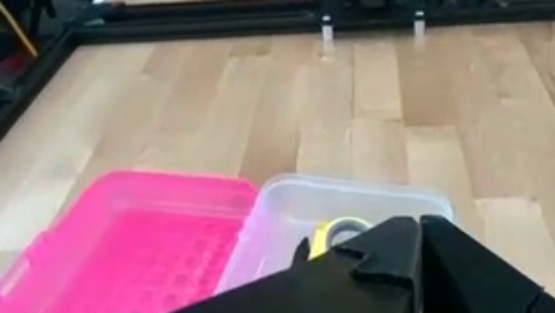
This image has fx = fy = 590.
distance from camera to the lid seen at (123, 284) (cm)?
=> The distance from the camera to the lid seen at (123, 284) is 41.5 centimeters.
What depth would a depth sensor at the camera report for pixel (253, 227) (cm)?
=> Pixel (253, 227) appears at a camera distance of 39.6 centimeters.
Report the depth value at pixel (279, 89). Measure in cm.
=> From the lens, pixel (279, 89) is about 60.4 centimeters away.
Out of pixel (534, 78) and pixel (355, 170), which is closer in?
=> Out of pixel (534, 78) and pixel (355, 170), closest to the camera is pixel (355, 170).
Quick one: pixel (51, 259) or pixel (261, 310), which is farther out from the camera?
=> Depth comparison of pixel (261, 310) and pixel (51, 259): the farther is pixel (51, 259).
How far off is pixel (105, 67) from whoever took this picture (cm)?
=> The camera sees pixel (105, 67) at a depth of 69.1 centimeters.
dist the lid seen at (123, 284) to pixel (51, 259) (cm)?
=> Straight-line distance, the lid seen at (123, 284) to pixel (51, 259): 5.2 centimeters.
